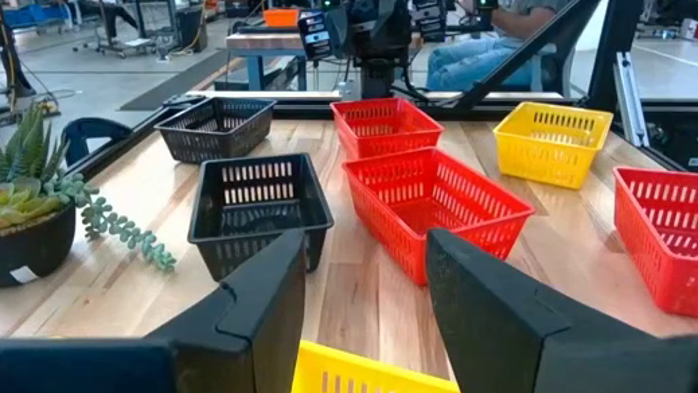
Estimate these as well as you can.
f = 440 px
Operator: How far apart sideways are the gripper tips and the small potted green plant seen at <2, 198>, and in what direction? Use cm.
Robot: 27.0 centimetres to the left.
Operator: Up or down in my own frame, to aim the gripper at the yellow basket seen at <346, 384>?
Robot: Down.
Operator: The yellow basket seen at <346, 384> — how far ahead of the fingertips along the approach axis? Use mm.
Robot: 79 millimetres.
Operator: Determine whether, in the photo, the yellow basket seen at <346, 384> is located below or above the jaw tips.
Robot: Below.
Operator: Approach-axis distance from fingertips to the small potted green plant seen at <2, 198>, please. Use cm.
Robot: 21.3 centimetres.
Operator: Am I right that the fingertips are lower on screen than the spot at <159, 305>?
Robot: No.
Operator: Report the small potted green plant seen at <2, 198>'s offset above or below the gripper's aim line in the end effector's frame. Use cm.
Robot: 7.7 centimetres down.
